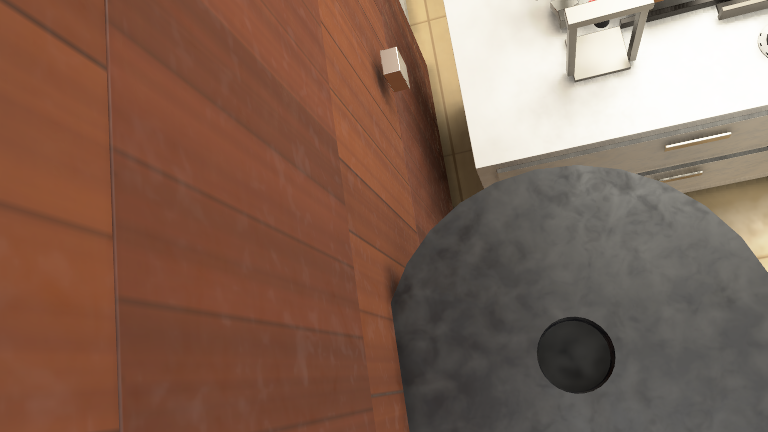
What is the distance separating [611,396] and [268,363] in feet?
2.05

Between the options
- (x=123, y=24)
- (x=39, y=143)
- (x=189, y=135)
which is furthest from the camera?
(x=189, y=135)

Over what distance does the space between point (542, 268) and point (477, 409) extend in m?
0.25

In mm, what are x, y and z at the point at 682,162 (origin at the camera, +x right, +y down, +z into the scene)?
(860, -154, 1863)

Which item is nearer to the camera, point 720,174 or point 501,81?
point 501,81

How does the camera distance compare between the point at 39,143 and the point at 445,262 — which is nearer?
the point at 39,143

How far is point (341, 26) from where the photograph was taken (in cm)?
121.3

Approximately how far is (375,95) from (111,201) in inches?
40.37

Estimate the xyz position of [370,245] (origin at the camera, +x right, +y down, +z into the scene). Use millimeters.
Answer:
(-23, 49, 1083)

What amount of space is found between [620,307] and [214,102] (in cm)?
72.7

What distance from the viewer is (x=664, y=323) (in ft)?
3.31

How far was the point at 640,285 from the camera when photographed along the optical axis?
103.1 centimetres

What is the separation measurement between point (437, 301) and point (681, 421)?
0.42 metres

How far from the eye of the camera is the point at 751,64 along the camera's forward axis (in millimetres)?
1570

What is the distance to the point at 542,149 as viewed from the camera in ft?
5.42

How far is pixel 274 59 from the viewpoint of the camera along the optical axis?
0.79 meters

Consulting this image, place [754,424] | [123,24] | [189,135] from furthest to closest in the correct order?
[754,424] > [189,135] > [123,24]

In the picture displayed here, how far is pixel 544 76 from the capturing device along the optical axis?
5.561ft

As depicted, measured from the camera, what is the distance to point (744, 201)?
2230 millimetres

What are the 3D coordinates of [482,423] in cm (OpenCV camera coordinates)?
(15.9, 33.6, 104.7)

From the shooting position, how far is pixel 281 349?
635 mm

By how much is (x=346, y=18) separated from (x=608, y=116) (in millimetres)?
745

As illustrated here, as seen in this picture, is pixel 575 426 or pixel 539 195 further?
pixel 539 195
